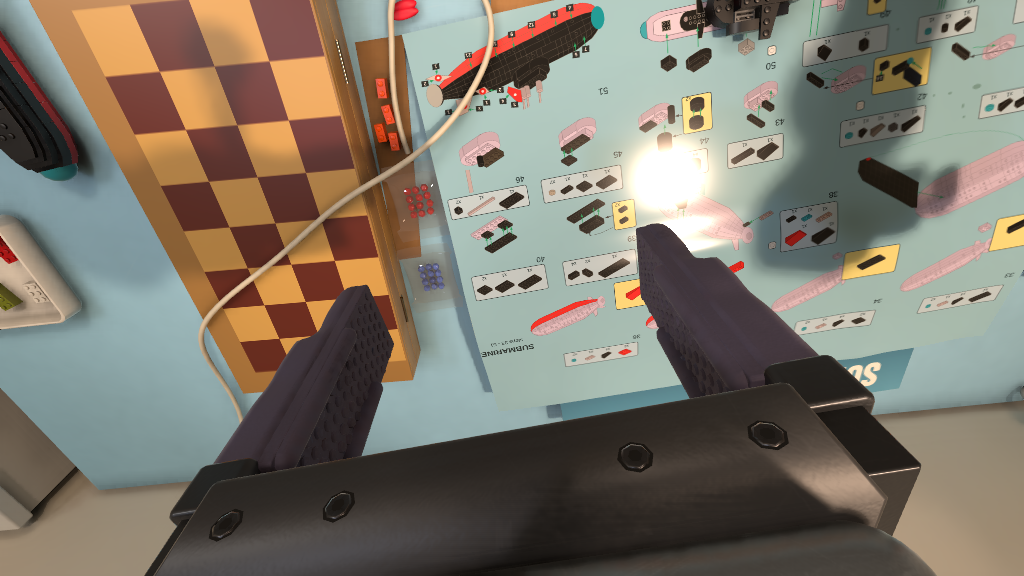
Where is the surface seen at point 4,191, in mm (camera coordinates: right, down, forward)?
(-508, -97, 422)

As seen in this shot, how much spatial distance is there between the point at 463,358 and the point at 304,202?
0.268 metres

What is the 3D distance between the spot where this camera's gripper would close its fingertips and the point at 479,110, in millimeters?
281

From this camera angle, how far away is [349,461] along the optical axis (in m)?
0.068

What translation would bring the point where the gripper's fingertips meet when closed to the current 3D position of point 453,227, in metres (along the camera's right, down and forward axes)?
(-0.056, -0.060, 0.264)

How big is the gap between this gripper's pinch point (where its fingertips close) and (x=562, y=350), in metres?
0.332

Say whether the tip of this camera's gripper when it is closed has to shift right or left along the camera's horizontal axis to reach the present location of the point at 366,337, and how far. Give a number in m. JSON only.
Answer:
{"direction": "left", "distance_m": 0.047}

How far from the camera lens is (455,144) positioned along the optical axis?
39.2 cm

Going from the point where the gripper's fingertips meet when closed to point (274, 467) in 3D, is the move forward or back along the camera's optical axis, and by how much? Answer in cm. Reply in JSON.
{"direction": "back", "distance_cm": 6.7}

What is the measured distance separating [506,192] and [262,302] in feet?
0.893

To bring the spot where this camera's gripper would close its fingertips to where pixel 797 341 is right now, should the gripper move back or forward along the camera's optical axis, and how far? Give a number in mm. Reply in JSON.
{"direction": "back", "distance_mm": 71}

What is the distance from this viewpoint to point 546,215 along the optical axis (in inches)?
16.26

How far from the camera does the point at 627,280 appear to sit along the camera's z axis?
432 millimetres

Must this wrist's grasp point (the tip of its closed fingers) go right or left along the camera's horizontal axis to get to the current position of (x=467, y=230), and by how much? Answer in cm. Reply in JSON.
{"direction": "left", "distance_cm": 4.2}

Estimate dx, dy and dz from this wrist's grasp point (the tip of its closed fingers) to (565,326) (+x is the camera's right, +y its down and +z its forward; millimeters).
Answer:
(59, 41, 300)

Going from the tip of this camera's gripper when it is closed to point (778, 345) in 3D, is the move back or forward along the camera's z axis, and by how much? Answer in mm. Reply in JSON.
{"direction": "back", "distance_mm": 71}

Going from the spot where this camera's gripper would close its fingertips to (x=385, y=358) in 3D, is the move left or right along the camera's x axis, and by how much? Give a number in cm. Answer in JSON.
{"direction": "left", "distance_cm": 4.3}

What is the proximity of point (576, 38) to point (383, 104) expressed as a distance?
18.2 centimetres

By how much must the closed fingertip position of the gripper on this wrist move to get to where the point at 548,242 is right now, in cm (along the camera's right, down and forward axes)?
(3.8, -4.6, 26.8)

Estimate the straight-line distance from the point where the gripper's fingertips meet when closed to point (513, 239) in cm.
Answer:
27.2
